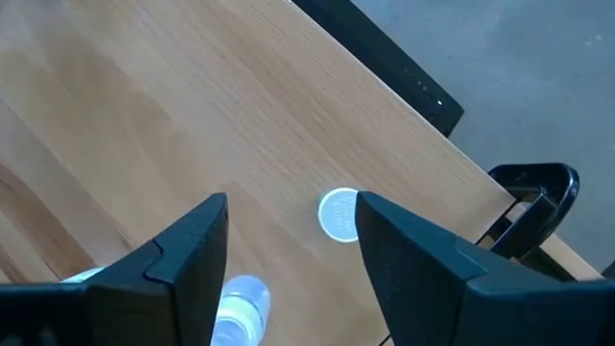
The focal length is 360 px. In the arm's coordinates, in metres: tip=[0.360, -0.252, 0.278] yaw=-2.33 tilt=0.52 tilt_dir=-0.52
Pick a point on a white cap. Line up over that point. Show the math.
White cap: pixel (337, 206)
Going straight down, the gripper lands at: (306, 202)
Error right in the image ≈ 0.016 m
Error up in the image ≈ -0.001 m
Image right, in the arm's axes = (cos(yaw), sin(yaw)) = (cos(-2.33), sin(-2.33)) = (-0.688, -0.725)
Image up, in the arm's axes = (-sin(yaw), cos(yaw)) = (0.725, -0.688)
Move = error right × image right + error up × image up = 0.016 × (-0.688, -0.725) + (-0.001) × (0.725, -0.688) = (-0.012, -0.011) m
Target = tip + move = (0.360, -0.252) + (-0.012, -0.011) = (0.348, -0.263) m
Distance to move = √((-0.012)² + (-0.011)²) = 0.016 m
Lined up before the move (within 0.02 m)? 0.016 < 0.02, so yes
